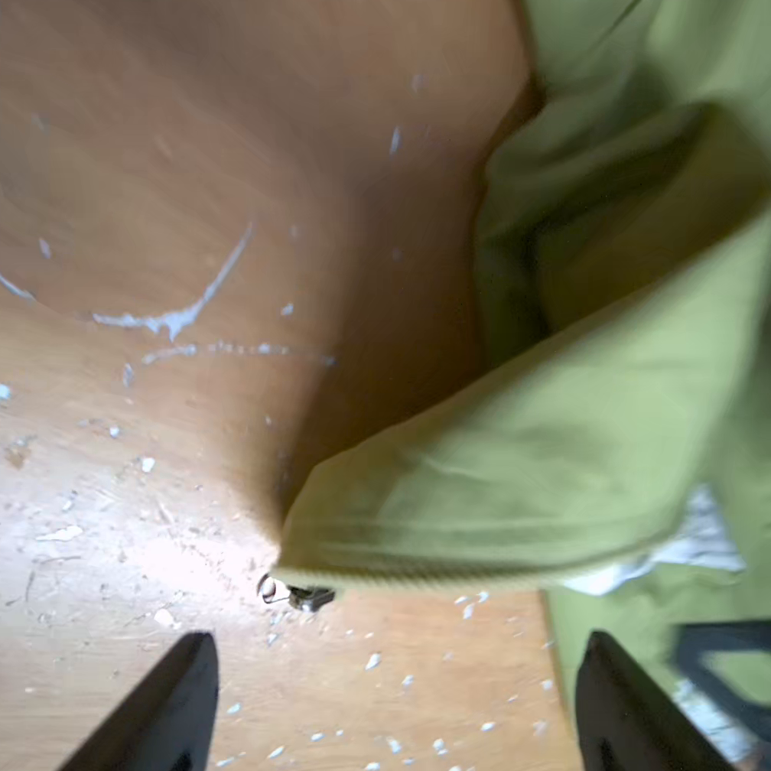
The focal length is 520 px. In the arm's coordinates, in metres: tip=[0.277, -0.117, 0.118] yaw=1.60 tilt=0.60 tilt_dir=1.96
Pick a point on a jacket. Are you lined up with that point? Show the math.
Jacket: at (626, 421)
Going straight down, the gripper lands at: (216, 451)
Offset right in the picture ≈ 0.096 m
Offset up in the picture ≈ 0.020 m
Picture right, in the arm's axes = (cos(yaw), sin(yaw)) = (cos(1.60), sin(1.60)) = (-0.029, 1.000)
Picture up, in the arm's axes = (-sin(yaw), cos(yaw)) = (-1.000, -0.029)
Move = offset right * picture right + offset up * picture up = 0.096 * (-0.029, 1.000) + 0.020 * (-1.000, -0.029) = (-0.023, 0.095) m
Goal = tip + move = (0.277, -0.117) + (-0.023, 0.095) = (0.254, -0.022) m
Distance to move = sqrt((-0.023)^2 + 0.095^2) = 0.098 m
Lined up (within 0.02 m)? 0.098 >= 0.02, so no
